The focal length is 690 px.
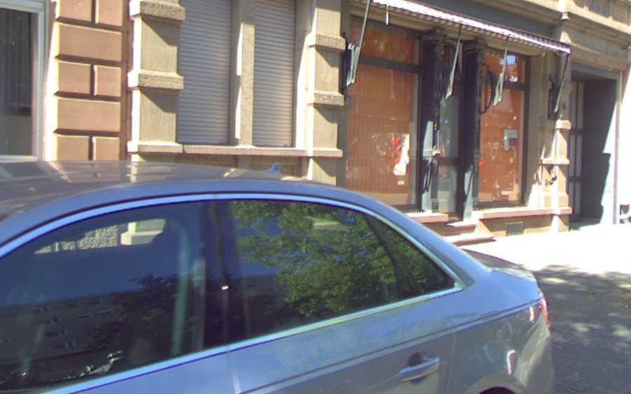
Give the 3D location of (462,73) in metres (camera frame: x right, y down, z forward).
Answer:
(2.65, -2.20, 13.05)

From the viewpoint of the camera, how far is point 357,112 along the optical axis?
11.2 m

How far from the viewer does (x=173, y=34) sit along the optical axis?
7832 mm

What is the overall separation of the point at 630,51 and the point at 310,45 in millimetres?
10790

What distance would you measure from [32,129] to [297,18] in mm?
4063

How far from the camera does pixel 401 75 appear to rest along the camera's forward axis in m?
12.0

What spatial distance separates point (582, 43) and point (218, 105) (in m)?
9.48

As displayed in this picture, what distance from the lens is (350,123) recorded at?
437 inches

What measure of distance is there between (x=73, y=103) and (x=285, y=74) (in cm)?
334

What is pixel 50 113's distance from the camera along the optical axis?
7.07 m

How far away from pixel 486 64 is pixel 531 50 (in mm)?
1406

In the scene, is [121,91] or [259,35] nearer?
[121,91]

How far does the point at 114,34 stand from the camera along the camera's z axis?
741cm

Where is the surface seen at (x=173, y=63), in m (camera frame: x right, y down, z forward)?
(-1.66, -1.49, 7.87)

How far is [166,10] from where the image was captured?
25.2 feet

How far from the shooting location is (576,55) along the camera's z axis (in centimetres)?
1536

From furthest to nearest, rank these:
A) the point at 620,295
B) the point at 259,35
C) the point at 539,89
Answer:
the point at 539,89 > the point at 259,35 > the point at 620,295

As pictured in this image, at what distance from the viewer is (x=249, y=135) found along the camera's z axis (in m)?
8.91

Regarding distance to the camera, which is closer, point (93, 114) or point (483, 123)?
point (93, 114)

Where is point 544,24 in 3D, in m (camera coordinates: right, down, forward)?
(4.60, -3.39, 14.52)

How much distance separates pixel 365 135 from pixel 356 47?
5.74 ft

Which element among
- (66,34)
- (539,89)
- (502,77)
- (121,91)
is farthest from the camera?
(539,89)

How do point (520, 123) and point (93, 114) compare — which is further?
point (520, 123)
